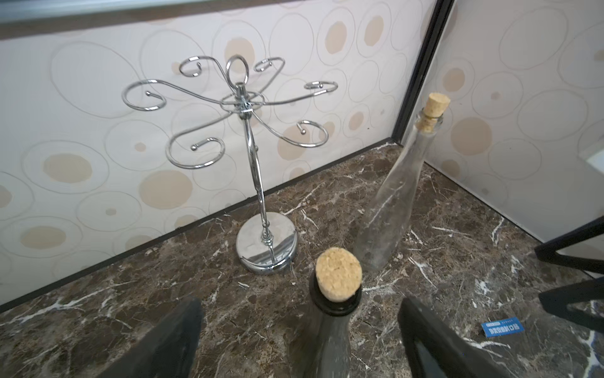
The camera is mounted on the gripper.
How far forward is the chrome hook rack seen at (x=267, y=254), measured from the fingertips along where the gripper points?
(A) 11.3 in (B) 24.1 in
A
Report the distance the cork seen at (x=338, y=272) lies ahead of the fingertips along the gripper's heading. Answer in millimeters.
11 mm
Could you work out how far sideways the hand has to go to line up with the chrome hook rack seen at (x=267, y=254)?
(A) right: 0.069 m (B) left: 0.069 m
B
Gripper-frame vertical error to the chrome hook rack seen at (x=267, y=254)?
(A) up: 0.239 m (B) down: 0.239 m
B
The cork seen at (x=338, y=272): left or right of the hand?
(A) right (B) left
A
